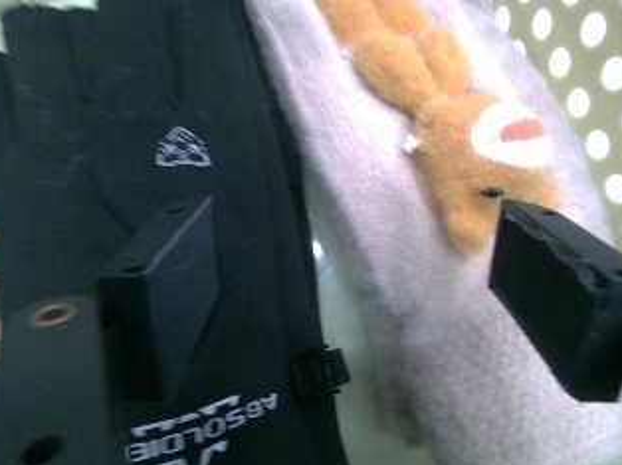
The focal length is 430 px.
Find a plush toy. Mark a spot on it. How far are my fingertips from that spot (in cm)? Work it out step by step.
Where the fingertips would meet: pixel (348, 219), depth ≈ 10.8 cm
Plush toy: pixel (379, 84), depth ≈ 12.7 cm
Forward = object depth - fingertip depth = 12.7 - 10.8 = 1.9 cm
Right of the fingertips ≈ 1.0 cm
Down from the fingertips ≈ -4.1 cm
Distance = √(forward² + right² + down²) = √(1.9² + 1.0² + (-4.1)²) = 4.6 cm
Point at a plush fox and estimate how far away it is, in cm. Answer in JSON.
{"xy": [478, 143], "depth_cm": 11.0}
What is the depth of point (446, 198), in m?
0.11
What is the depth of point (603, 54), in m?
0.12
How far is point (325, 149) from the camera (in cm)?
12.8
